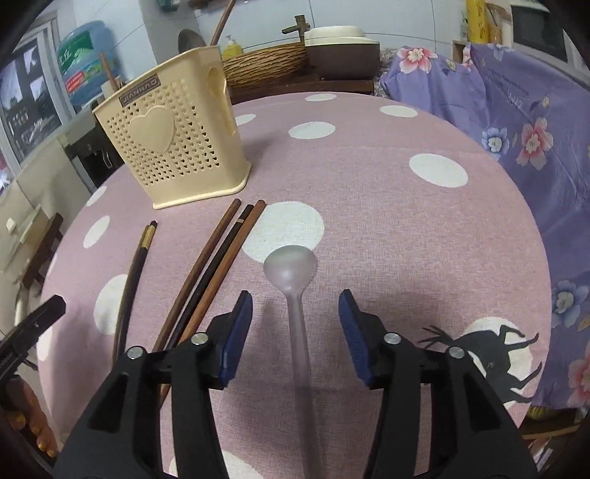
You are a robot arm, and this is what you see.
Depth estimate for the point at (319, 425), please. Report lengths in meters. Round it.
It's about 0.09 meters away.
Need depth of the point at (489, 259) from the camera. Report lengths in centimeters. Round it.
Looks like 13 centimeters.
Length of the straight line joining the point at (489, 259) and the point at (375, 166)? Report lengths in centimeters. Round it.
About 15 centimeters.
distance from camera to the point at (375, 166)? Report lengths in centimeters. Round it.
22 centimeters from the camera.
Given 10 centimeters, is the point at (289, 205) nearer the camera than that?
no
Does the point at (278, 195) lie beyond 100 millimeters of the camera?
yes
